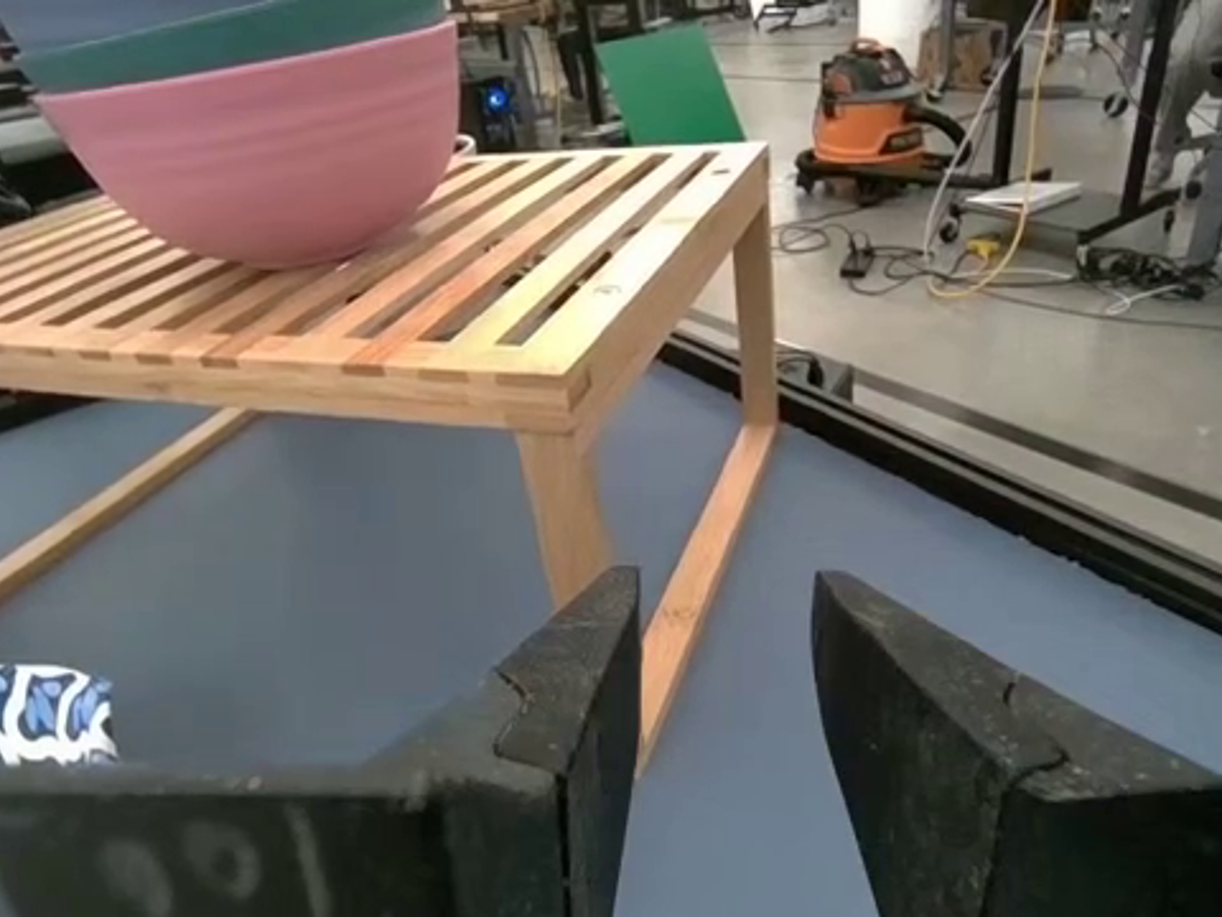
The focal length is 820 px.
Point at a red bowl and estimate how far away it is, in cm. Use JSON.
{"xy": [271, 161], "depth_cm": 27.1}
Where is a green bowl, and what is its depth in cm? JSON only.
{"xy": [123, 67], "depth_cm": 25.8}
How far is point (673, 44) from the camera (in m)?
3.291
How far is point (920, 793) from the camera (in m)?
0.070
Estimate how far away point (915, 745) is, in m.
0.071
